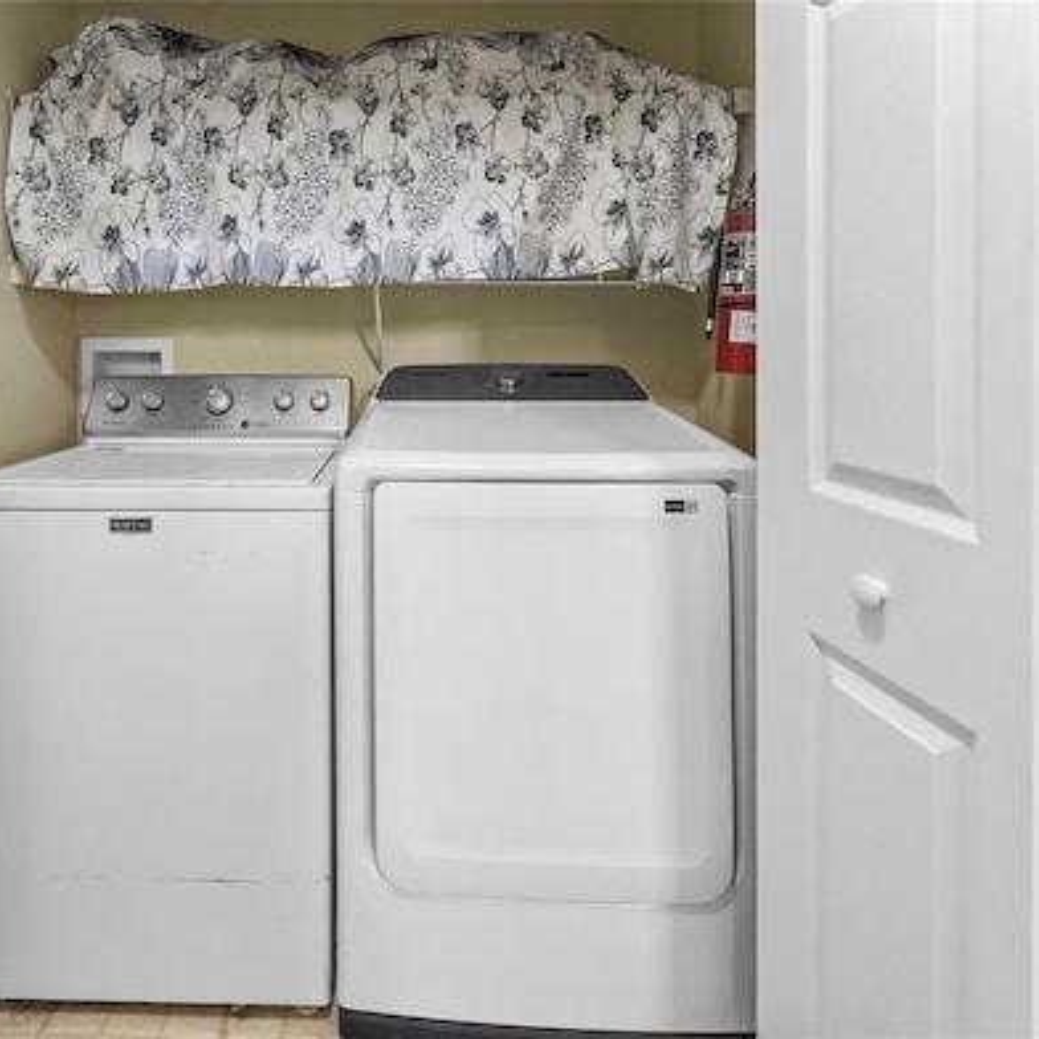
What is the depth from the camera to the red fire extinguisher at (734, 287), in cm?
216.0
